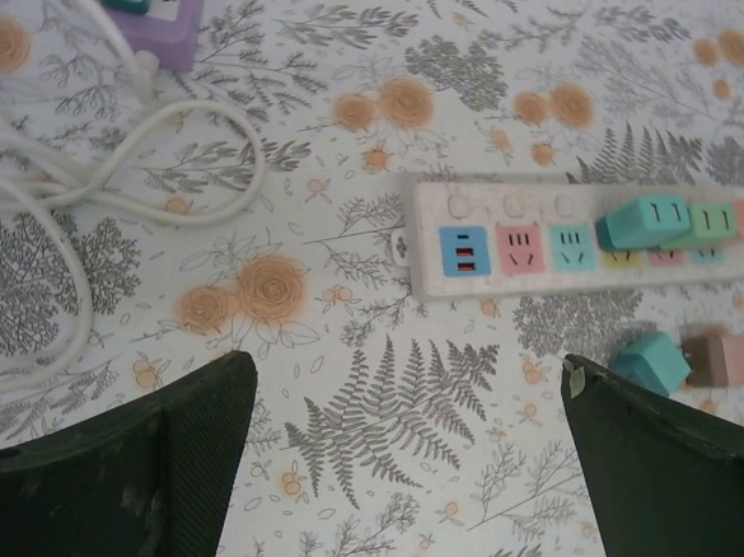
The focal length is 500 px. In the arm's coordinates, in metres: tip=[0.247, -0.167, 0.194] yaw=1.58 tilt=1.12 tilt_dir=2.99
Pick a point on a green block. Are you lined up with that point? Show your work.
Green block: at (714, 221)
Spot straight below the gripper: (320, 389)
Offset right in the image ≈ 0.252 m
Offset up in the image ≈ 0.115 m
Image right, in the arm's axes = (cos(yaw), sin(yaw)) = (cos(1.58), sin(1.58)) = (-0.009, 1.000)
Image up, in the arm's axes = (-sin(yaw), cos(yaw)) = (-1.000, -0.009)
Move = offset right · image right + offset up · image up = 0.252 · (-0.009, 1.000) + 0.115 · (-1.000, -0.009) = (-0.117, 0.251) m
Target = tip + move = (0.247, -0.167) + (-0.117, 0.251) = (0.130, 0.084) m
Length of the move = √((-0.117)² + 0.251²) = 0.277 m
Lined up (within 0.02 m)? 0.277 ≥ 0.02, so no
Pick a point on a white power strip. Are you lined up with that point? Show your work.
White power strip: at (473, 240)
Spot straight below the gripper: (320, 389)
Offset right in the image ≈ 0.094 m
Offset up in the image ≈ 0.099 m
Image right, in the arm's axes = (cos(yaw), sin(yaw)) = (cos(1.58), sin(1.58)) = (-0.009, 1.000)
Image up, in the arm's axes = (-sin(yaw), cos(yaw)) = (-1.000, -0.009)
Move = offset right · image right + offset up · image up = 0.094 · (-0.009, 1.000) + 0.099 · (-1.000, -0.009) = (-0.100, 0.093) m
Target = tip + move = (0.247, -0.167) + (-0.100, 0.093) = (0.147, -0.074) m
Length of the move = √((-0.100)² + 0.093²) = 0.137 m
Lined up (within 0.02 m)? 0.137 ≥ 0.02, so no
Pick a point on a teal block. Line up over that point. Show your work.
Teal block: at (649, 221)
Spot straight below the gripper: (320, 389)
Offset right in the image ≈ 0.197 m
Offset up in the image ≈ 0.107 m
Image right, in the arm's axes = (cos(yaw), sin(yaw)) = (cos(1.58), sin(1.58)) = (-0.009, 1.000)
Image up, in the arm's axes = (-sin(yaw), cos(yaw)) = (-1.000, -0.009)
Move = offset right · image right + offset up · image up = 0.197 · (-0.009, 1.000) + 0.107 · (-1.000, -0.009) = (-0.109, 0.196) m
Target = tip + move = (0.247, -0.167) + (-0.109, 0.196) = (0.138, 0.029) m
Length of the move = √((-0.109)² + 0.196²) = 0.224 m
Lined up before moving (within 0.02 m)? 0.224 ≥ 0.02, so no
